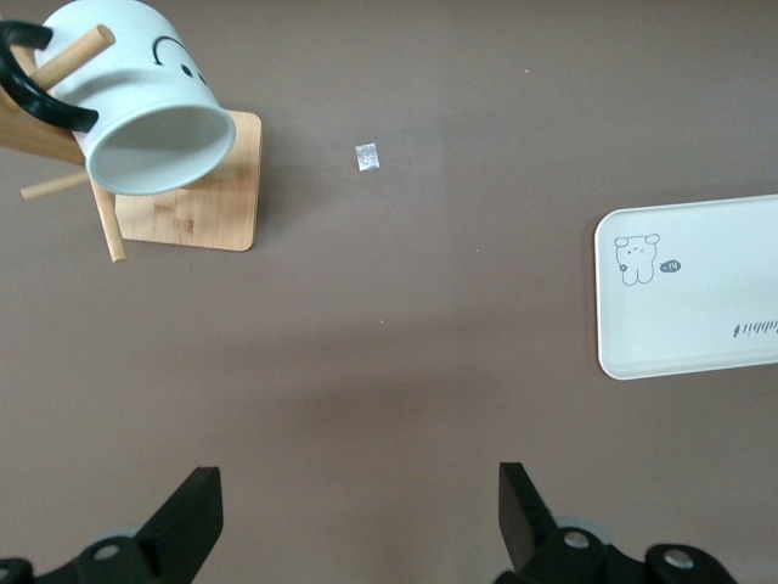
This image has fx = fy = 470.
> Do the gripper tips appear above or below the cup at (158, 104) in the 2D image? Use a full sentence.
The gripper tips appear below the cup at (158, 104) in the 2D image.
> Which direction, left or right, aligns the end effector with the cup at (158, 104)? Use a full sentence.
To line up with the cup at (158, 104), the gripper must shift left.
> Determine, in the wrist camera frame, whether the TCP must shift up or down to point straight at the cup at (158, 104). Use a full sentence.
In this camera frame, the fingers aim at the cup at (158, 104) once they move up.
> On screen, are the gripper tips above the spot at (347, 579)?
Yes.
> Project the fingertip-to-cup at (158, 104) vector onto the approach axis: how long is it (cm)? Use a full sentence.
Depth-wise, along the approach, the cup at (158, 104) lies in front of the fingers by 11.6 centimeters.
